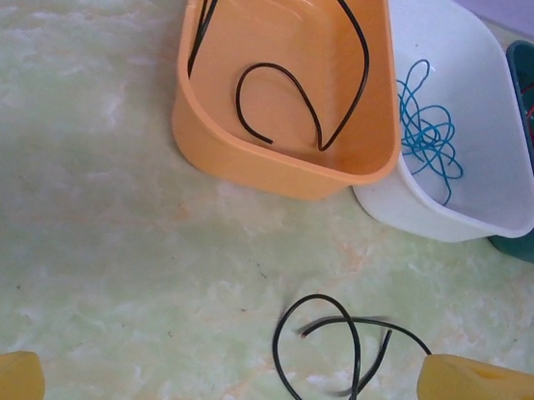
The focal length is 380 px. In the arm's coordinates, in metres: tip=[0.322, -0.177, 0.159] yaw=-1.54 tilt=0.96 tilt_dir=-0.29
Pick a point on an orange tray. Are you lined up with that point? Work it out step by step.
Orange tray: pixel (307, 36)
Going straight down, the gripper lands at: (129, 365)
Offset right in the picture ≈ 0.132 m
Offset up in the picture ≈ 0.301 m
Picture right, in the arm's axes = (cos(yaw), sin(yaw)) = (cos(-1.54), sin(-1.54)) = (0.031, -1.000)
Picture up, in the arm's axes = (-sin(yaw), cos(yaw)) = (1.000, 0.031)
Move = offset right × picture right + offset up × picture up = 0.132 × (0.031, -1.000) + 0.301 × (1.000, 0.031) = (0.305, -0.123) m
New position = tip + move = (0.322, -0.177) + (0.305, -0.123) = (0.627, -0.300) m
Length of the move = √(0.305² + (-0.123)²) = 0.329 m
Lined up (within 0.02 m)? 0.329 ≥ 0.02, so no
